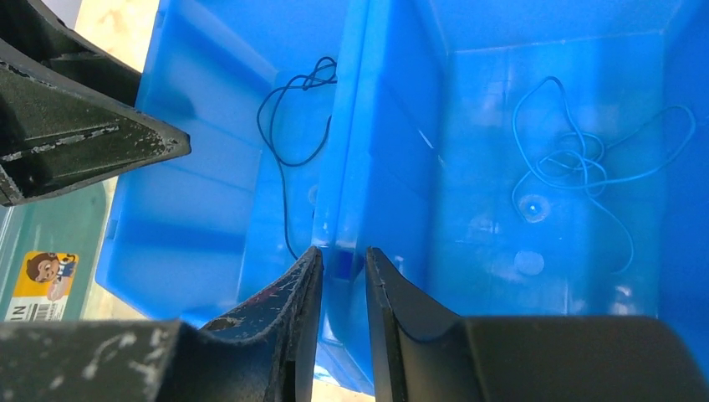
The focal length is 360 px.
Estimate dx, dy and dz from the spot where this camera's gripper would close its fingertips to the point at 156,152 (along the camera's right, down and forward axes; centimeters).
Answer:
(-10.3, -4.8, 4.5)

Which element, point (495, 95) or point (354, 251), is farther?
point (495, 95)

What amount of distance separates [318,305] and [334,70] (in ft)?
0.73

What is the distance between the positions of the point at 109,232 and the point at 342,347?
164 mm

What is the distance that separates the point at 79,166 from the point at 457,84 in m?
0.23

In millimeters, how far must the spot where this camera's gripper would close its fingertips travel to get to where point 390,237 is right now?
34

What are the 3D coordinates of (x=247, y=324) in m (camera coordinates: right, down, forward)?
(-0.021, 0.024, 0.072)

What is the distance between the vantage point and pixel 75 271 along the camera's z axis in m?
0.36

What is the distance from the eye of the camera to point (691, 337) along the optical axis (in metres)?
0.16

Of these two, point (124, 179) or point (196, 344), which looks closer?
point (196, 344)

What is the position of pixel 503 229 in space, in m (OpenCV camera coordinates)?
(0.093, 0.016, 0.225)

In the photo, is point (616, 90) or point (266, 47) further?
point (266, 47)

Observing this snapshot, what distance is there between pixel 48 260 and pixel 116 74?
0.733 feet

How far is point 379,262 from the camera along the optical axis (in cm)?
12.3

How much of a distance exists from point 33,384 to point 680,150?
10.02 inches

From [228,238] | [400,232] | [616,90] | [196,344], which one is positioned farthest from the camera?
[228,238]

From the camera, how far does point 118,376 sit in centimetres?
3.0

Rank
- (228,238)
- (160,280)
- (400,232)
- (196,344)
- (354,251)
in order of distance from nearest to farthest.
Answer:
(196,344) → (354,251) → (400,232) → (160,280) → (228,238)

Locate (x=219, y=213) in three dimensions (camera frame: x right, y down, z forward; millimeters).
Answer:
(-104, 8, 278)

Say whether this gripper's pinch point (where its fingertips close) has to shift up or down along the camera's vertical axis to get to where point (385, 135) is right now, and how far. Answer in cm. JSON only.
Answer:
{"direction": "up", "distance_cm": 5.2}

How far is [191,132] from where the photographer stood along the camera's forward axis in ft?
0.83

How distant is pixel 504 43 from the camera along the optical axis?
24.1cm

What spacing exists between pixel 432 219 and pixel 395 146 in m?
0.08

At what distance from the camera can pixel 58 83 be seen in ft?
0.54

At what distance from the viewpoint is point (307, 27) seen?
0.851ft

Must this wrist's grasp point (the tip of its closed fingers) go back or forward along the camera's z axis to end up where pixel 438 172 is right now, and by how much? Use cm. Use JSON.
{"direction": "forward", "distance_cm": 9.5}

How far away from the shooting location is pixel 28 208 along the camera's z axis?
311mm
